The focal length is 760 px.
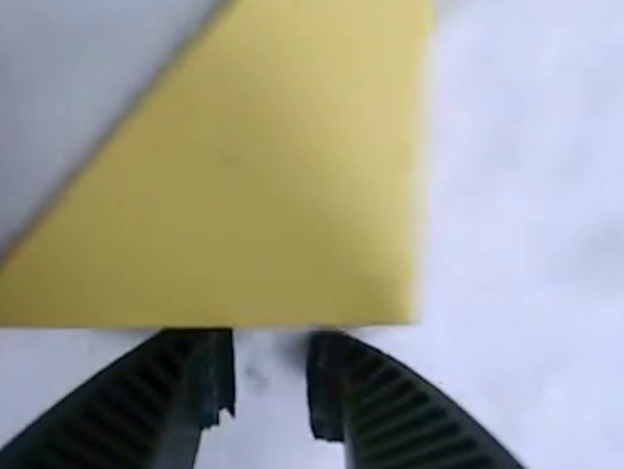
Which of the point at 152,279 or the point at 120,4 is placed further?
the point at 152,279

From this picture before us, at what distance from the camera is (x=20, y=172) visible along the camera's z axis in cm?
11.7

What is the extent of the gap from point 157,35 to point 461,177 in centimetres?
5.2

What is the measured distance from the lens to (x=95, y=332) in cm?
13.7

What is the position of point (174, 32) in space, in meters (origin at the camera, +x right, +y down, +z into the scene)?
(-0.020, -0.029, 0.108)

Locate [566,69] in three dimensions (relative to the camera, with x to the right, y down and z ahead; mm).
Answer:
(37, -24, 114)

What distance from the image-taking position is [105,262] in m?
0.125

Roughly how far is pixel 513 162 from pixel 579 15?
0.023m

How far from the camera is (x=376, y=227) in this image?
0.408 feet

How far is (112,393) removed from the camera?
0.105 meters

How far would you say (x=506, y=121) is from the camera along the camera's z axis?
0.118 metres

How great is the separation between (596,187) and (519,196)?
0.038ft

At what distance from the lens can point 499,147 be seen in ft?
0.395

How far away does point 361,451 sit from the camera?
98 mm

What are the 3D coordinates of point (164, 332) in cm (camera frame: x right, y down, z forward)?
(-2.5, 1.6, 12.5)

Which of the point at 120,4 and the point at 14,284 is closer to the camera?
the point at 120,4

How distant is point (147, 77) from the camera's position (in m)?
0.111

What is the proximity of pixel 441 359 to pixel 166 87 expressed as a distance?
71 mm

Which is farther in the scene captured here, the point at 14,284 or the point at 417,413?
the point at 14,284

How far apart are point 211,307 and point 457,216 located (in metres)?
0.044
